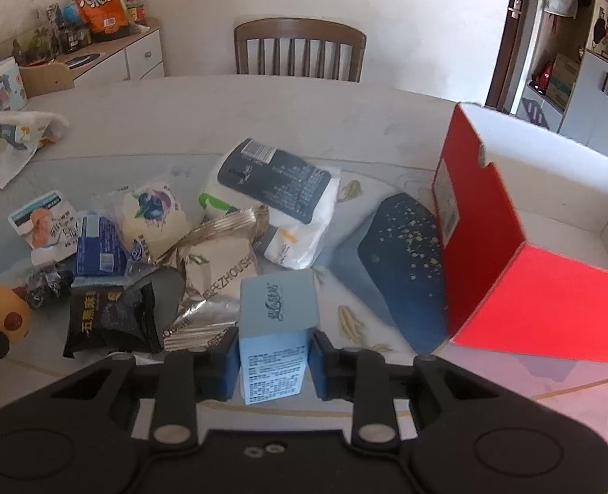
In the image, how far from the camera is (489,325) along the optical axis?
215 millimetres

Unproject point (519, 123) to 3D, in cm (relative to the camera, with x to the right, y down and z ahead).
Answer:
(23.1, -13.1, 29.9)

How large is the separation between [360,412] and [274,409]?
153 mm

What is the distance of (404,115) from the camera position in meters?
0.52

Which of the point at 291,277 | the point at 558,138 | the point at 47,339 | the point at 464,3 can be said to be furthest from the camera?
the point at 464,3

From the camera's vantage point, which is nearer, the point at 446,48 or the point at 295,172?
the point at 295,172

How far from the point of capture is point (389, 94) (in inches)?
23.14

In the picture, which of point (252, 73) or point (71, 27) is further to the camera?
point (252, 73)

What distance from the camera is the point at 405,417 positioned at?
0.19 metres

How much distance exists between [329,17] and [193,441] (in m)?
1.31

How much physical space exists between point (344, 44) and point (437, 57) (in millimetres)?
374

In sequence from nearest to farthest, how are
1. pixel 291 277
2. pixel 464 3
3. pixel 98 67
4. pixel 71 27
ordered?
pixel 291 277 < pixel 98 67 < pixel 71 27 < pixel 464 3

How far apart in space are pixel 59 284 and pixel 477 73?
1.47 metres

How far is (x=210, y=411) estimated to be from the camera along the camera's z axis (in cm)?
19.3

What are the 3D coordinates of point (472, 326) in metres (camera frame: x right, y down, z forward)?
(0.119, 0.055, 0.219)

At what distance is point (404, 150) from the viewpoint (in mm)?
439

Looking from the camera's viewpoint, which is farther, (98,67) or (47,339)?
(98,67)

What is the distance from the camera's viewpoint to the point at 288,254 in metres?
0.27

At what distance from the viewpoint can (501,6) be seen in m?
0.92

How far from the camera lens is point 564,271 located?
0.16 meters

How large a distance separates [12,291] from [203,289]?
13.4 centimetres

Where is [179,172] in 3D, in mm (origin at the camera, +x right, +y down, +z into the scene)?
(-140, -86, 369)

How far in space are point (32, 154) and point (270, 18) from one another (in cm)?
93.9
